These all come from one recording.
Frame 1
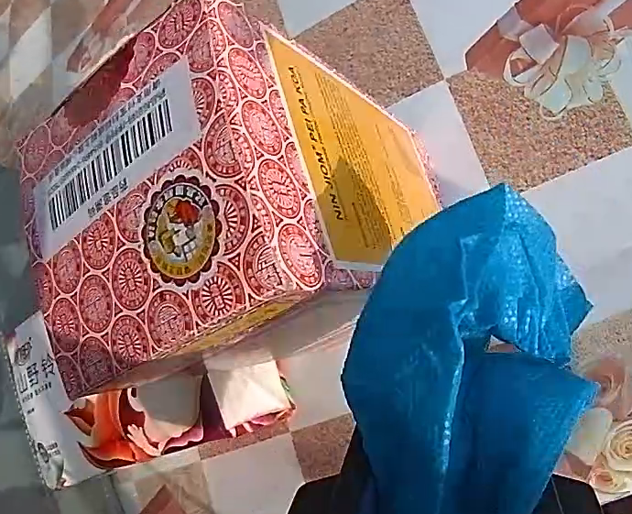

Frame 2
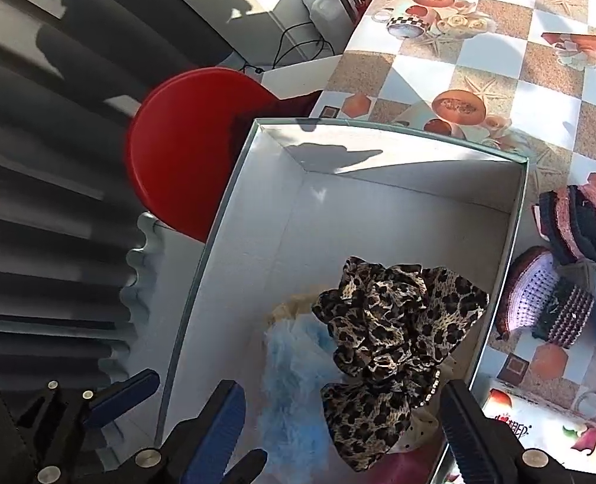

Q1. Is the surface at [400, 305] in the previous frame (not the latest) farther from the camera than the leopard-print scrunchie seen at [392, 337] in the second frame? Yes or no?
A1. no

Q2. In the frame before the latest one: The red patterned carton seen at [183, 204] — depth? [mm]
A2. 112 mm

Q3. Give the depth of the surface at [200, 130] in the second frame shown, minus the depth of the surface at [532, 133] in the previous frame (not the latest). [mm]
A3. 402 mm

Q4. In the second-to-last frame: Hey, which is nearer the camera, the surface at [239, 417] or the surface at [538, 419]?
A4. the surface at [538, 419]

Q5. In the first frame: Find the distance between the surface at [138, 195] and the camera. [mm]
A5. 119 mm

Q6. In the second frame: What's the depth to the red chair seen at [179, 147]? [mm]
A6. 609 mm

